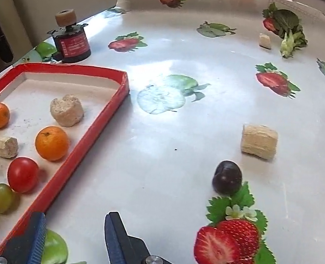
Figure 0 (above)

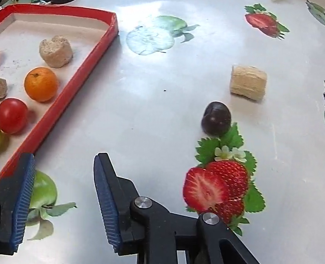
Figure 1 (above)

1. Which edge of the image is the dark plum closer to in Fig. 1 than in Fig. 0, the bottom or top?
Top
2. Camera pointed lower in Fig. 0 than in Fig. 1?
No
